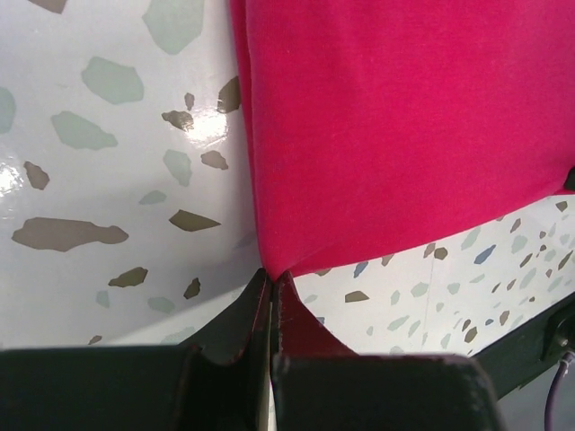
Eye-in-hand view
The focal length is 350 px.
<question>So how far away from us is the surface at (526, 306) in this picture?
A) 14.8cm
B) 31.4cm
C) 7.0cm</question>
<answer>B</answer>
<question>Please tell me the depth of the surface at (518, 238) as seen from the camera.
A) 24.9cm
B) 12.9cm</question>
<answer>A</answer>
<question>how far the surface at (448, 268) from the surface at (431, 248)
A) 3.0cm
B) 5.1cm</question>
<answer>A</answer>
<question>I want the one farther from the camera, the surface at (448, 268) or the surface at (263, 294).
A) the surface at (448, 268)
B) the surface at (263, 294)</question>
<answer>A</answer>
